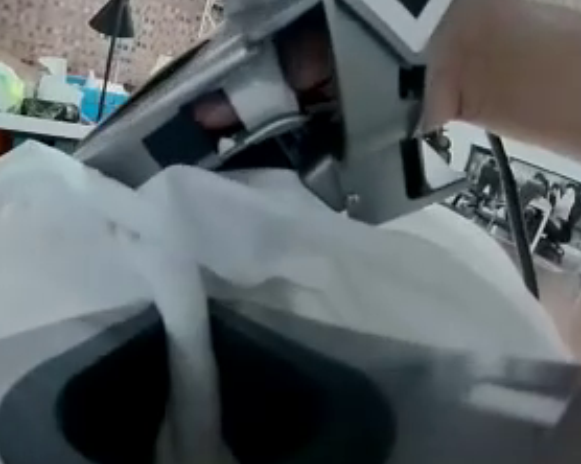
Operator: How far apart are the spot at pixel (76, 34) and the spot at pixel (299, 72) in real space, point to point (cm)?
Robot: approximately 283.8 cm
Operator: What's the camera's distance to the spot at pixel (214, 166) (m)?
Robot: approximately 0.105 m
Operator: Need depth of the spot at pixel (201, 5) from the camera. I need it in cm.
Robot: approximately 252.1 cm
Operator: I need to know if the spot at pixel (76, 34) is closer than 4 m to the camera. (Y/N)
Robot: Y
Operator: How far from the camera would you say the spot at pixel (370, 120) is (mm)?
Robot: approximately 96 mm
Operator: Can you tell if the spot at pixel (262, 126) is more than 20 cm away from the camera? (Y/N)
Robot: N
